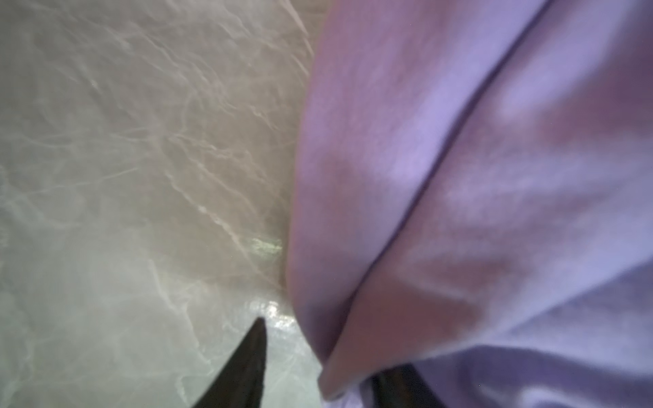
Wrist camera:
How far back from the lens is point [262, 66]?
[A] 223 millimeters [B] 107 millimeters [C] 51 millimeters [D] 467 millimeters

[B]

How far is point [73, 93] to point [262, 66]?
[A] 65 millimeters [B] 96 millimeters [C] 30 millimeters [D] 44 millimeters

[B]

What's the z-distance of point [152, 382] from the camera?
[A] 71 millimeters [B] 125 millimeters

[B]

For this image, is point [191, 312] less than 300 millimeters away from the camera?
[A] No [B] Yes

[B]

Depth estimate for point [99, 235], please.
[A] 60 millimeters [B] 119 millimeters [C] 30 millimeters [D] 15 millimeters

[B]

